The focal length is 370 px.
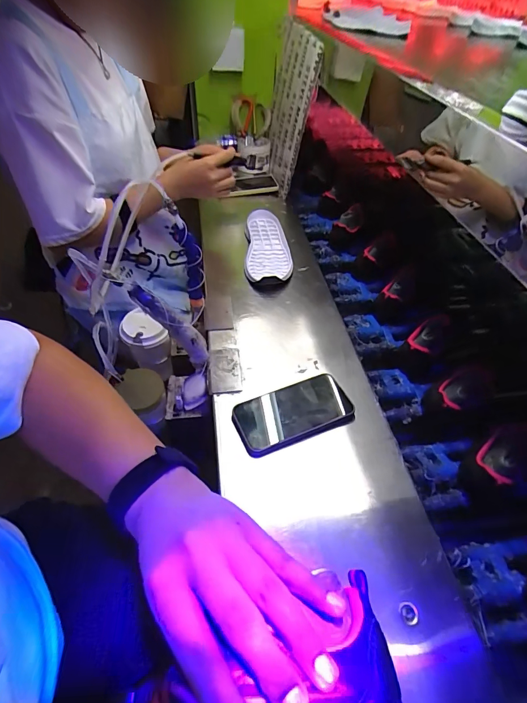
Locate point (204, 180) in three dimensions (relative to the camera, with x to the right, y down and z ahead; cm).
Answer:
(-11.0, -32.0, 69.3)

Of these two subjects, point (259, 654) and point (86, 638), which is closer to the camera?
point (259, 654)

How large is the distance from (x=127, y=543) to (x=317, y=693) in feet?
1.122

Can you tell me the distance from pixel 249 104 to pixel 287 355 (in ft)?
3.330

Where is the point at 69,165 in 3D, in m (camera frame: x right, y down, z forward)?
(-0.306, -0.293, 0.584)

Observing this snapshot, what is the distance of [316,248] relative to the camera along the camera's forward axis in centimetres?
93.0

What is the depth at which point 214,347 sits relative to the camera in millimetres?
613

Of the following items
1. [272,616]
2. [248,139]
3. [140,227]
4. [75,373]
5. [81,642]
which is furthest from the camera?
[248,139]

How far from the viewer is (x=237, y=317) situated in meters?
0.676

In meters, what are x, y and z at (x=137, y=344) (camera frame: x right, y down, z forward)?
(-0.218, -0.011, 0.642)

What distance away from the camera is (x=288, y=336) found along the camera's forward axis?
0.636m

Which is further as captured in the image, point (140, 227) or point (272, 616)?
point (140, 227)

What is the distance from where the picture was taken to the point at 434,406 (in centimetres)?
59.3

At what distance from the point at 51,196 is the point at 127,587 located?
0.585 m

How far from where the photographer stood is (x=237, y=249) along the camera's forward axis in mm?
1270

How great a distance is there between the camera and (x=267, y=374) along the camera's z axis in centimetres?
57.5

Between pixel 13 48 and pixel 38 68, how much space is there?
47mm

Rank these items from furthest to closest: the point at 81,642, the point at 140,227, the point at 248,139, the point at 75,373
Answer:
the point at 248,139 > the point at 140,227 > the point at 81,642 > the point at 75,373

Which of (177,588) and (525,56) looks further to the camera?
(525,56)

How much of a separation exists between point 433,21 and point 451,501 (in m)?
1.397

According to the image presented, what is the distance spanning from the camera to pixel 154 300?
503mm

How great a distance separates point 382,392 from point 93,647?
510 mm

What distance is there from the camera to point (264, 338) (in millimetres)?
627
